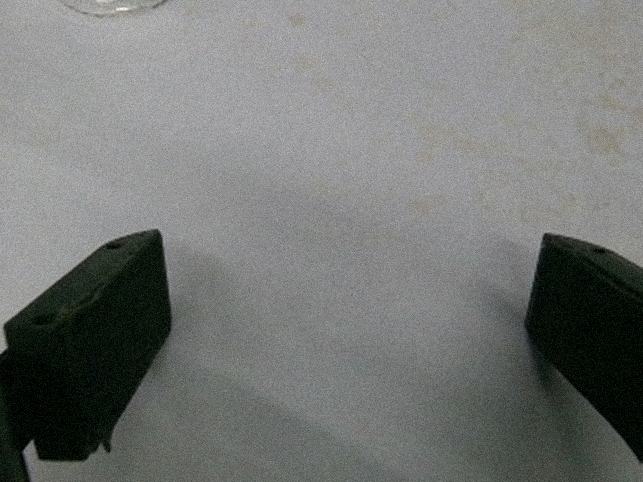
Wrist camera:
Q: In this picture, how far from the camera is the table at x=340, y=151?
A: 0.124 meters
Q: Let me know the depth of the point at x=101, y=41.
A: 0.142 meters
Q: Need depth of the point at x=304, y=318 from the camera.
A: 0.102 meters
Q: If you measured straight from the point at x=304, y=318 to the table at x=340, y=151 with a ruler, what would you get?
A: 0.050 meters
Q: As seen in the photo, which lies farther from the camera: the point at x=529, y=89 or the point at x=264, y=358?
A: the point at x=529, y=89
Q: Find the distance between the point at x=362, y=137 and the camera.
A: 0.127 meters
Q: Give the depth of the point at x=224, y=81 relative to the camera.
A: 0.135 meters
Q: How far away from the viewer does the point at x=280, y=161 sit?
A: 0.122 meters
